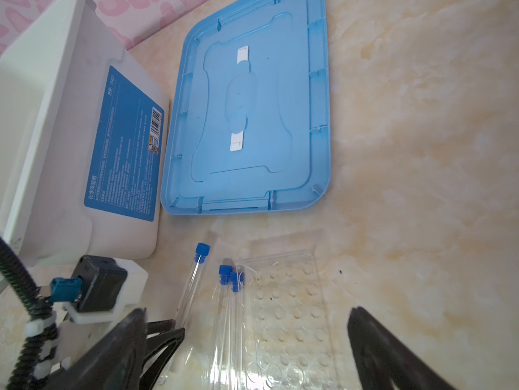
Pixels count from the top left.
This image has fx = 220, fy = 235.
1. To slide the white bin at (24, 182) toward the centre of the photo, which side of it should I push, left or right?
Left.
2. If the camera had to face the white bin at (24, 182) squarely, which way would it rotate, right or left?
Left.
